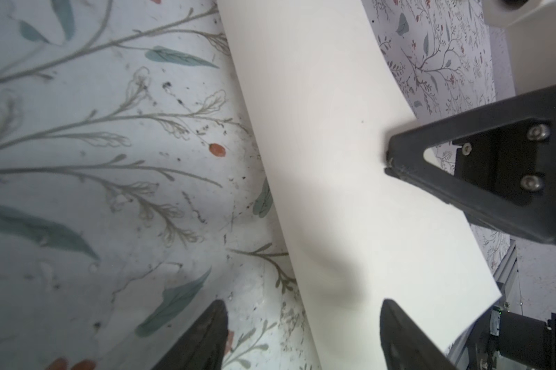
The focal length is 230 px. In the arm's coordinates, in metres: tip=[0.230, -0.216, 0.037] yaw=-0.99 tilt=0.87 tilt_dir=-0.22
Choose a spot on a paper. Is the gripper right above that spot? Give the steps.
Paper: pixel (332, 135)
Where the gripper would land: (256, 289)
Error right in the picture ≈ 0.014 m
Error up in the picture ≈ 0.069 m
Picture right, in the arm's axes = (cos(yaw), sin(yaw)) = (cos(-0.99), sin(-0.99)) = (0.549, -0.836)
Picture up, in the arm's axes = (-sin(yaw), cos(yaw)) = (0.836, 0.549)
Move = error right · picture right + error up · picture up = 0.014 · (0.549, -0.836) + 0.069 · (0.836, 0.549) = (0.065, 0.026) m
Target = tip + move = (0.230, -0.216) + (0.065, 0.026) = (0.295, -0.190) m
Length of the move = √(0.065² + 0.026²) = 0.070 m
Lined up (within 0.02 m)? 0.070 ≥ 0.02, so no
